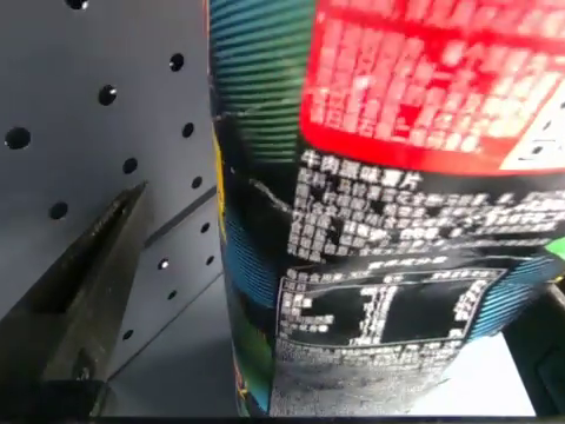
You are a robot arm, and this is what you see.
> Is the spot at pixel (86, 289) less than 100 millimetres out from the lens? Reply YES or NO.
YES
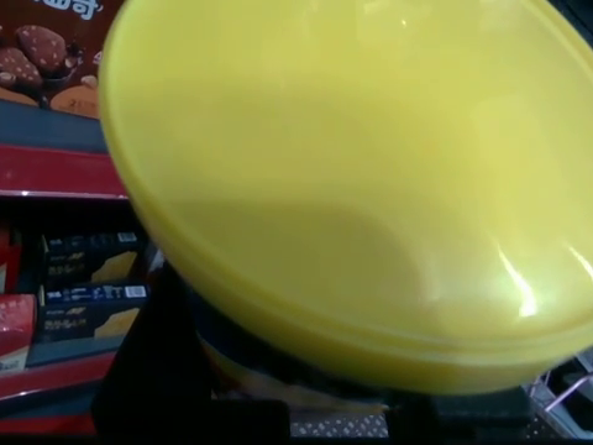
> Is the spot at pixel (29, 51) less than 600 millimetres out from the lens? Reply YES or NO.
YES
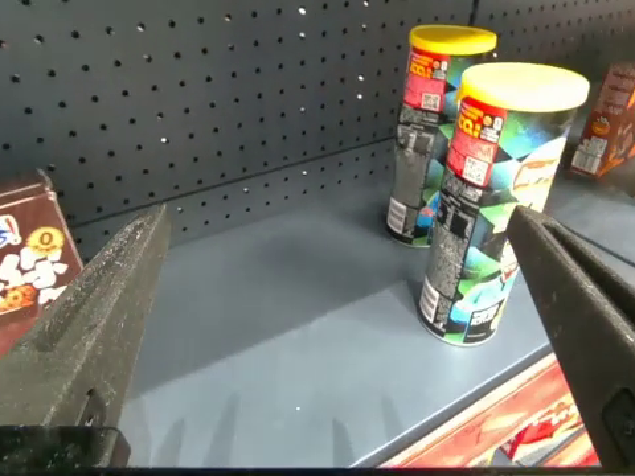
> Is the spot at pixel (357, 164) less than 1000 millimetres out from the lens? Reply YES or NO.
YES
